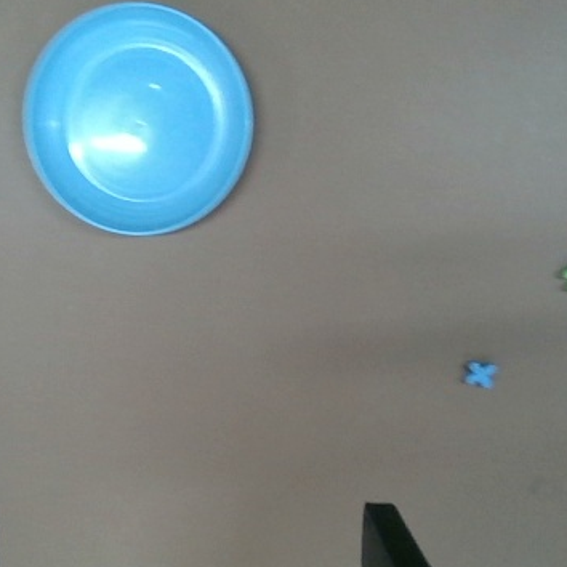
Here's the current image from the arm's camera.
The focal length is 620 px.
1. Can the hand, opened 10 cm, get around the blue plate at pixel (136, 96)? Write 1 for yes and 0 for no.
0
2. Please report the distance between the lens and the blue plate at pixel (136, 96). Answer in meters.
0.561 m
